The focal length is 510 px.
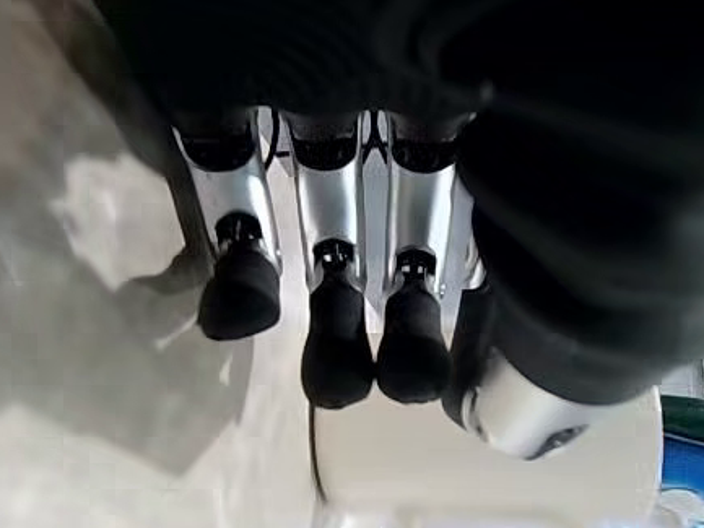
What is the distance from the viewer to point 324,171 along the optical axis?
0.415 feet

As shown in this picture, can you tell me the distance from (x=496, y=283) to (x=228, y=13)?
0.05 meters

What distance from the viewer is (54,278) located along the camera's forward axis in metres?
0.08

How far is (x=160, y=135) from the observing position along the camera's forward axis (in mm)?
110

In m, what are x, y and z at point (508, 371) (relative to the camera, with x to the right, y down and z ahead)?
(0.027, 0.018, 0.084)

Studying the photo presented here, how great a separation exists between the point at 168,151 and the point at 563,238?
0.281 ft

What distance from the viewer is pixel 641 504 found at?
169 mm

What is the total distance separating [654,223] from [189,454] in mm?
105

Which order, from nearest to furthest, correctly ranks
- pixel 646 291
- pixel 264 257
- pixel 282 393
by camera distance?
pixel 646 291 → pixel 264 257 → pixel 282 393

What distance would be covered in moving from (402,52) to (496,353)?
49mm

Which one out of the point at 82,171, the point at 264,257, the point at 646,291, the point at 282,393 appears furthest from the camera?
the point at 282,393

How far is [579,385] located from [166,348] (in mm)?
83

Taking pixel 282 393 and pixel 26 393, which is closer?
pixel 26 393

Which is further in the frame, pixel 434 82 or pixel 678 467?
pixel 678 467

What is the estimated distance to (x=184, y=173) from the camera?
0.392 feet

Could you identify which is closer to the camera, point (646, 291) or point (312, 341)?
point (646, 291)

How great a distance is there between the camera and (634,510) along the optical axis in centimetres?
17.0

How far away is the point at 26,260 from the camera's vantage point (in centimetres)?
7.4

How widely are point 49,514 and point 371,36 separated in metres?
0.08

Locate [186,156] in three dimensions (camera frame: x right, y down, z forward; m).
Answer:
(-0.034, -0.022, 0.113)

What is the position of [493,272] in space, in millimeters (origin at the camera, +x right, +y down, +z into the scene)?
(20, 1, 71)

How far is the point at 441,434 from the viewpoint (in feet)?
0.61

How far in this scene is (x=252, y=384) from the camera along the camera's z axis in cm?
14.9
